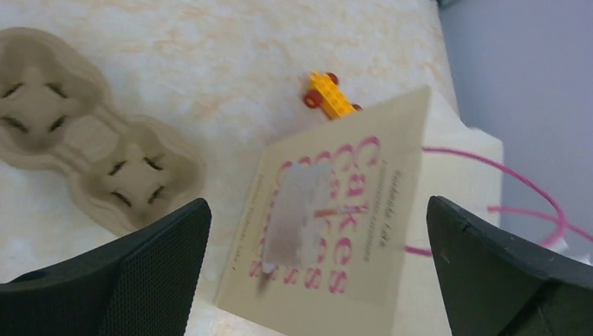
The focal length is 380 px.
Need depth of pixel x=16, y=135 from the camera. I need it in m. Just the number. 0.324
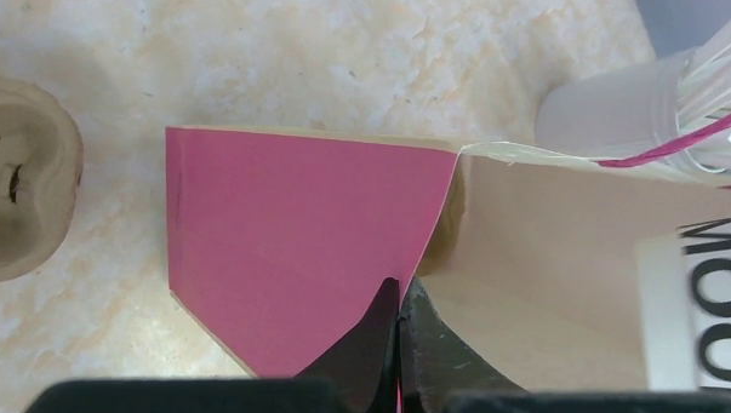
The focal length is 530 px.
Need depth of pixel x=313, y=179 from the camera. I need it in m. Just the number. 0.178
